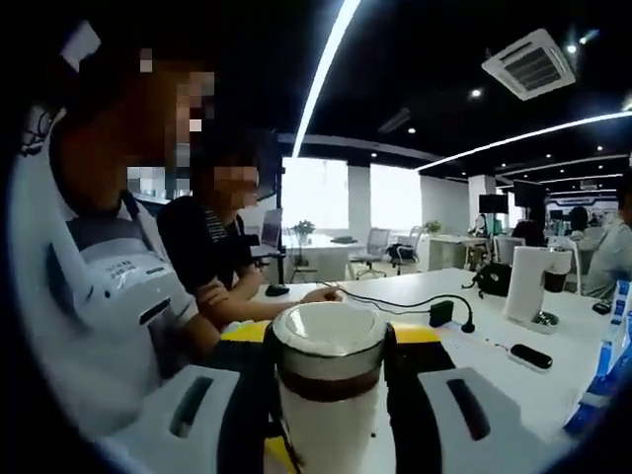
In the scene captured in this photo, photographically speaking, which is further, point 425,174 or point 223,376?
point 425,174

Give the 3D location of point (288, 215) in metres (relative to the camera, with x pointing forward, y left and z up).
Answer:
(4.787, 0.885, 0.391)

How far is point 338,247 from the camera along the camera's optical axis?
101.88 inches

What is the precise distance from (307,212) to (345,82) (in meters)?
3.10

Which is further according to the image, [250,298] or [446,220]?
[446,220]

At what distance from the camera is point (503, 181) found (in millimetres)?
4586

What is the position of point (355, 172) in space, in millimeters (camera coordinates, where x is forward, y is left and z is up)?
(5378, -775, 1610)

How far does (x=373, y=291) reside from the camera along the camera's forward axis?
31.60 inches

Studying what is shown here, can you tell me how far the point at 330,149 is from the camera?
16.395 ft

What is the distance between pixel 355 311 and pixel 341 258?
2.90 metres

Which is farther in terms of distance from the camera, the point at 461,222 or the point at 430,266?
the point at 461,222

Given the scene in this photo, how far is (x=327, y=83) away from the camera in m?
2.50

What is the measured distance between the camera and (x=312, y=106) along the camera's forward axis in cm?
264.7

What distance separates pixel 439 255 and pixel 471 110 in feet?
9.13

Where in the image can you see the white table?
(493, 381)

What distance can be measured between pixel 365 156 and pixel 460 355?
561.8 cm

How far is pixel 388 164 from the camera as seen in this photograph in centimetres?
557.5

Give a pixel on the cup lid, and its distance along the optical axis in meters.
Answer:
(328, 332), 0.093 meters

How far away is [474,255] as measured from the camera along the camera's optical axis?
321.3cm
